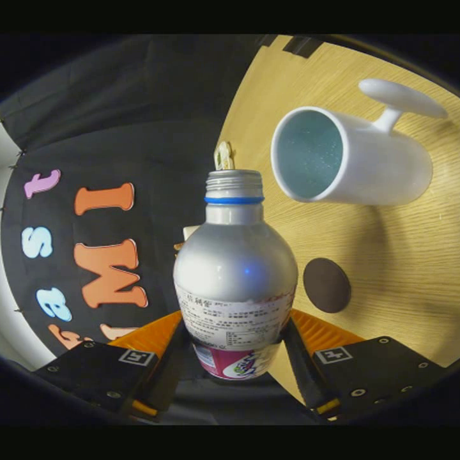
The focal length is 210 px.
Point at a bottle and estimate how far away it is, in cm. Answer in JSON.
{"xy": [235, 268], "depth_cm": 8.4}
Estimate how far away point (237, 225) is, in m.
0.092
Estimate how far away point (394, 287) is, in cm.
11.6
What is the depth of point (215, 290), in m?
0.084
